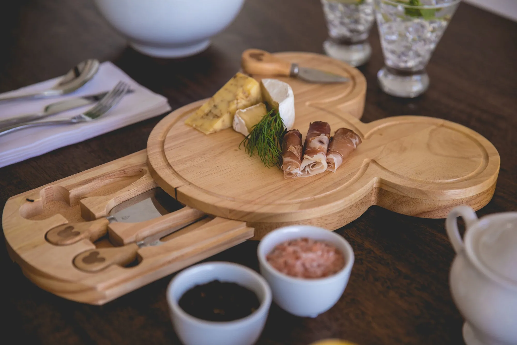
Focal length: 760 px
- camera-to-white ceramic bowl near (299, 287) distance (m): 0.516
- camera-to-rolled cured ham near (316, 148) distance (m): 0.640
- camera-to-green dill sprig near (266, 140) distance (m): 0.655
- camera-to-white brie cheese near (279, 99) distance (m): 0.689
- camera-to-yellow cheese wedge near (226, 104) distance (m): 0.705
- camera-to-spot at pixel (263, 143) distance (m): 0.657
